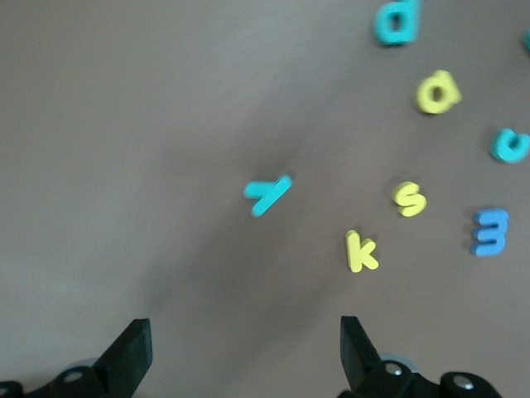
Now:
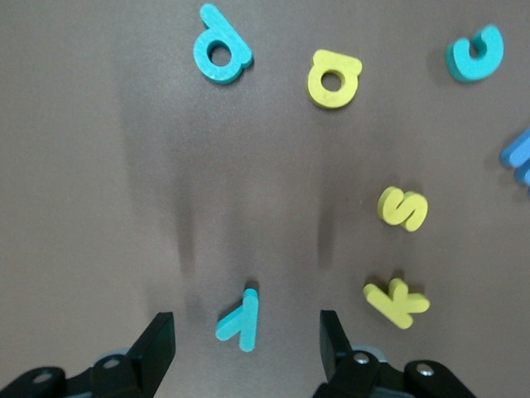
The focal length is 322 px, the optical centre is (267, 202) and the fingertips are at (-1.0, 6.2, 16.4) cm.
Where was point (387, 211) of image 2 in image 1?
[401, 193]
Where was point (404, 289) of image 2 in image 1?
[371, 247]
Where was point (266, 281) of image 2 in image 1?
[300, 181]
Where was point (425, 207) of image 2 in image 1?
[421, 207]
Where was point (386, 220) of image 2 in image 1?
[396, 198]
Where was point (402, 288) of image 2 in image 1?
[371, 246]
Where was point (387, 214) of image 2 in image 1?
[400, 195]
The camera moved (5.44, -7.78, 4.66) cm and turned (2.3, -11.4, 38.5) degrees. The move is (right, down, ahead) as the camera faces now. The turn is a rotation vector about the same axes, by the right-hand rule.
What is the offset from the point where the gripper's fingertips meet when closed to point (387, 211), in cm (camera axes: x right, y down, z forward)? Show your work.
Same point in image 1: (401, 193)
Lens distortion: small
With the camera's turn undone = (401, 193) rotated by (-2.3, 11.4, -38.5) degrees = (442, 93)
Shift in y = 93 - 211 = -118 px
Pixels from centre = 93 - 202 = -109 px
Depth = (focal length * move down - pixels from centre * move ahead) / shift = (322 * (-7.78) - (-109) * 4.66) / (-118) = (-2505.16 - (-507.94)) / (-118) = -1997.22 / (-118) = 16.9 cm
Right of the camera = (x - centre x) * depth / focal length = (387 - 267) * 16.9 / 322 = 6.3 cm
Down from the camera = (y - centre y) * depth / focal length = (211 - 202) * 16.9 / 322 = 0.5 cm
Offset = (right, down, depth) - fingertips = (6.3, 0.5, 16.9) - (-1.0, 6.2, 16.4) = (7.3, -5.7, 0.5) cm
Is that point where the fingertips would close? no
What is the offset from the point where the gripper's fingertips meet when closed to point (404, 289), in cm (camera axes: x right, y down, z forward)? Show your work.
Same point in image 1: (371, 247)
Lens distortion: small
With the camera's turn undone = (371, 247) rotated by (-2.3, 11.4, -38.5) degrees = (454, 160)
Shift in y = 160 - 289 = -129 px
Pixels from centre = 160 - 202 = -42 px
Depth = (focal length * move down - pixels from centre * move ahead) / shift = (322 * (-7.78) - (-42) * 4.66) / (-129) = (-2505.16 - (-195.72)) / (-129) = -2309.44 / (-129) = 17.9 cm
Right of the camera = (x - centre x) * depth / focal length = (404 - 267) * 17.9 / 322 = 7.6 cm
Down from the camera = (y - centre y) * depth / focal length = (289 - 202) * 17.9 / 322 = 4.8 cm
Offset = (right, down, depth) - fingertips = (7.6, 4.8, 17.9) - (-1.0, 6.2, 16.4) = (8.6, -1.4, 1.5) cm
Is that point where the fingertips would close? no
